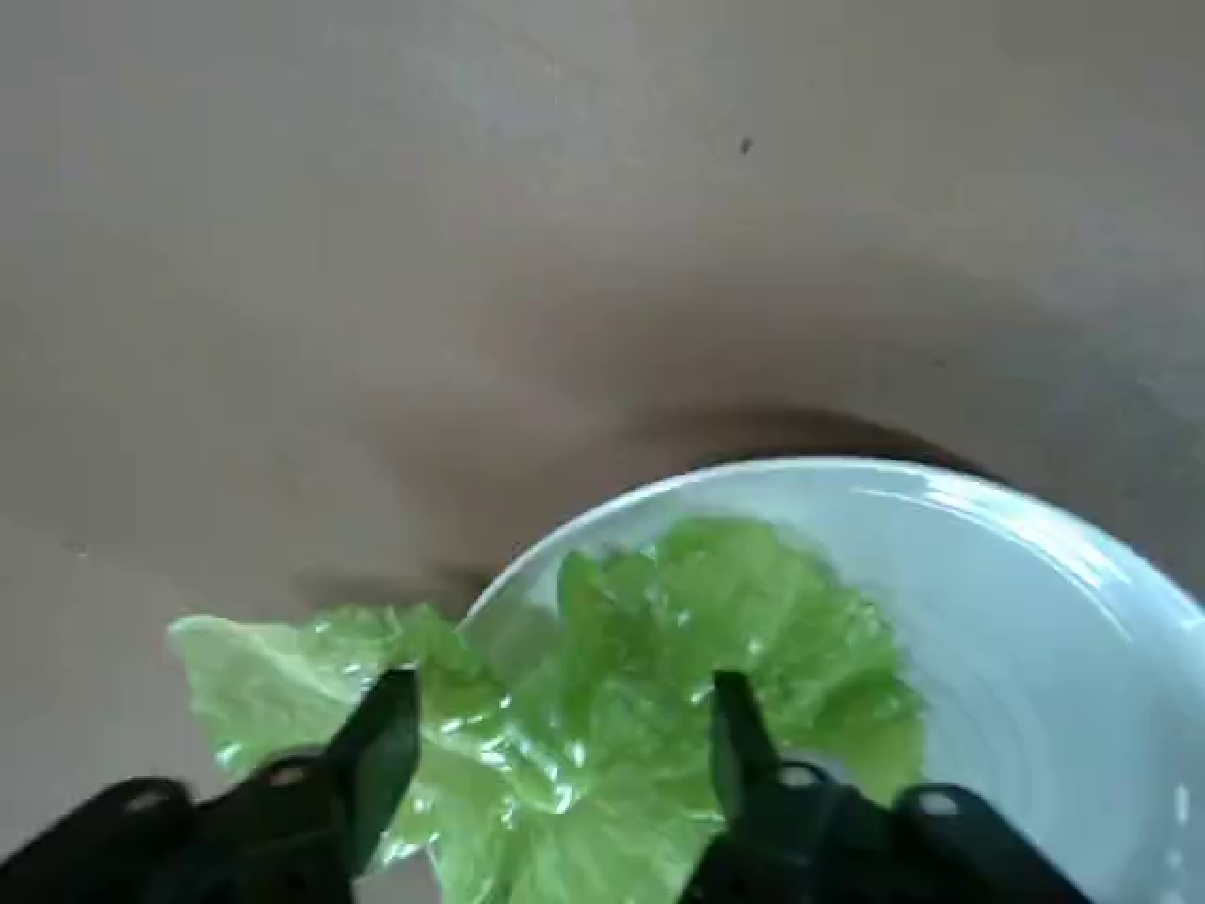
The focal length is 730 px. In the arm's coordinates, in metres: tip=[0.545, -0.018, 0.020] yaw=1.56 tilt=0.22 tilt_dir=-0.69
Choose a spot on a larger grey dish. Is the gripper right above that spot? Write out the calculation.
Larger grey dish: pixel (1017, 660)
Where the gripper would land: (567, 699)
Error right in the image ≈ 0.093 m
Error up in the image ≈ 0.010 m
Image right, in the arm's axes = (cos(yaw), sin(yaw)) = (cos(1.56), sin(1.56)) = (0.011, 1.000)
Image up, in the arm's axes = (-sin(yaw), cos(yaw)) = (-1.000, 0.011)
Move = error right × image right + error up × image up = 0.093 × (0.011, 1.000) + 0.010 × (-1.000, 0.011) = (-0.009, 0.093) m
Goal = tip + move = (0.545, -0.018) + (-0.009, 0.093) = (0.536, 0.075) m
Length of the move = √((-0.009)² + 0.093²) = 0.093 m
Lined up (within 0.02 m)? 0.093 ≥ 0.02, so no
